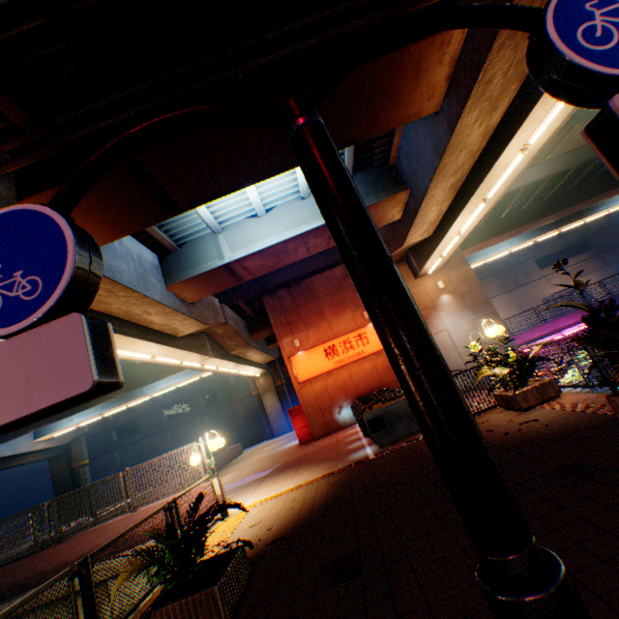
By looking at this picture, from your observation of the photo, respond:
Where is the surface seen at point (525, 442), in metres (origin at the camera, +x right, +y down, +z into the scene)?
(3.79, 2.33, 5.43)

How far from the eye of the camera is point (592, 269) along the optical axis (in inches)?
1668

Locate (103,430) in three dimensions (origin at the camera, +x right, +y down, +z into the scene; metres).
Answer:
(-28.44, 16.72, 42.62)

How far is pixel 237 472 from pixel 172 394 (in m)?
31.7

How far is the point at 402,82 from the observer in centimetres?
695

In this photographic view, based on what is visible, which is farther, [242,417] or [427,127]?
[242,417]

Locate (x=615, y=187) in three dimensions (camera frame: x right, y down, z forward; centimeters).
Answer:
(2210, -883, 2234)

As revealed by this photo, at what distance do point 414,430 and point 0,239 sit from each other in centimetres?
993

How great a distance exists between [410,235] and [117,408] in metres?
28.9

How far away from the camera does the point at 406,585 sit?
3137 millimetres

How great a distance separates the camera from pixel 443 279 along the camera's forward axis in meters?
18.3

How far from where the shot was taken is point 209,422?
4172 cm

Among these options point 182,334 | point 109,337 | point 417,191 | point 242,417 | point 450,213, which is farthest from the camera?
point 242,417

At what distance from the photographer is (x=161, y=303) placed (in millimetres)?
10516

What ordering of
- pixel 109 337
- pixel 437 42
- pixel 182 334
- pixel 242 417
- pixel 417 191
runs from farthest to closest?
1. pixel 242 417
2. pixel 182 334
3. pixel 417 191
4. pixel 437 42
5. pixel 109 337

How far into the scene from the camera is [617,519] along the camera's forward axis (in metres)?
2.88

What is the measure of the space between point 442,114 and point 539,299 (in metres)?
43.8

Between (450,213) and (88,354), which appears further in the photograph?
(450,213)

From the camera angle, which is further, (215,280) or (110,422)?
(110,422)

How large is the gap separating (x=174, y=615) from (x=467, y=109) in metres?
10.6

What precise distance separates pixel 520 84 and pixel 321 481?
10.9m

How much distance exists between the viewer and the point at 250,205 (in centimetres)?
1141

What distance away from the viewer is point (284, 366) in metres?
43.1
